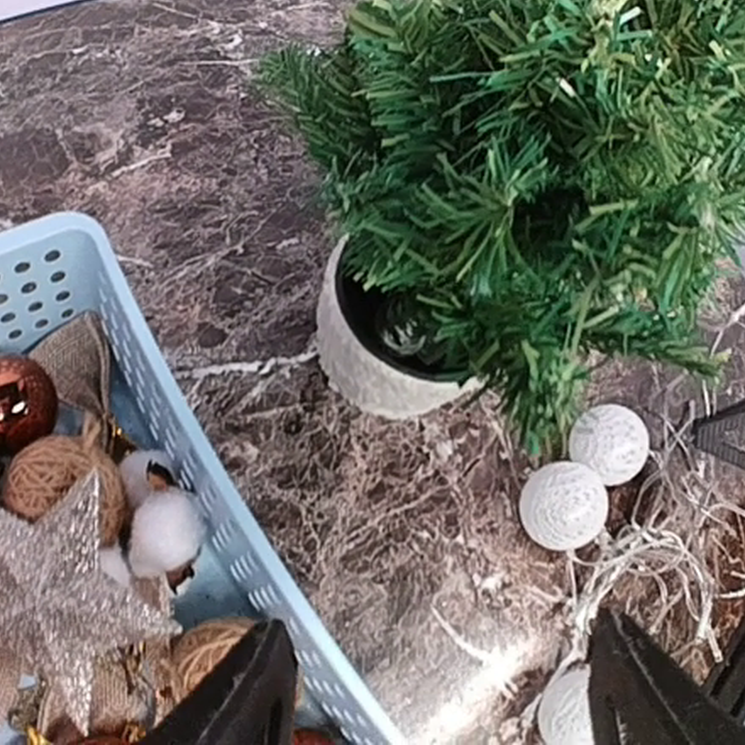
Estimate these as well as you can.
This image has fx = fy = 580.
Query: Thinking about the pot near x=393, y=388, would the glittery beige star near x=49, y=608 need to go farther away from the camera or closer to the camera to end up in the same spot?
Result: Farther
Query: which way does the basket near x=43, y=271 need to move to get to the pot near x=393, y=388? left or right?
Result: Right
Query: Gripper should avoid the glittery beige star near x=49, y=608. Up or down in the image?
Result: Up
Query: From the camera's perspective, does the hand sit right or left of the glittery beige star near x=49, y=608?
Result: Right
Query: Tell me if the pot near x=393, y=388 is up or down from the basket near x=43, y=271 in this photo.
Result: Down
